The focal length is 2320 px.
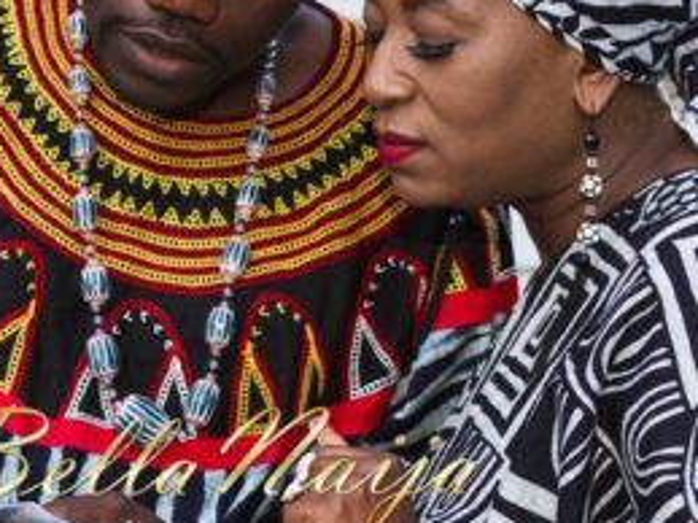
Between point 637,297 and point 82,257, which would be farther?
point 82,257

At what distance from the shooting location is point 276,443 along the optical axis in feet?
8.41

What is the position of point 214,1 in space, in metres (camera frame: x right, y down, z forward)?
(-0.14, -0.28, 2.48)

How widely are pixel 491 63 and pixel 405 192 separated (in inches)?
6.8

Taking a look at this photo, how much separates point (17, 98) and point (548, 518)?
2.62ft

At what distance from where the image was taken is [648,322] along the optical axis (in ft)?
6.92

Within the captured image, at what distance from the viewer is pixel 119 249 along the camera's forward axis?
2.57 meters

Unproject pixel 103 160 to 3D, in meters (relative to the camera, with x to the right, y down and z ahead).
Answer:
(-0.27, -0.11, 2.59)

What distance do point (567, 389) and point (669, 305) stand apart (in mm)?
151

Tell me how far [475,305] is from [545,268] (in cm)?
32

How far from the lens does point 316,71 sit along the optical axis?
2716 mm

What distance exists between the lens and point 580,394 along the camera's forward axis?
217 cm

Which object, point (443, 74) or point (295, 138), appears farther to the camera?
point (295, 138)

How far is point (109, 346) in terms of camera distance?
2.50 metres

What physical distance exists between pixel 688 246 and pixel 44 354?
753mm

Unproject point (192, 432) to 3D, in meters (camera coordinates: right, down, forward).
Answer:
(-0.17, 0.19, 2.54)

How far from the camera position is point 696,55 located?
2.32m

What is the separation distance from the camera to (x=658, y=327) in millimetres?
2094

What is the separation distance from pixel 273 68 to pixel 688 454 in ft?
2.82

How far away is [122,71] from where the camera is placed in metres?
2.52
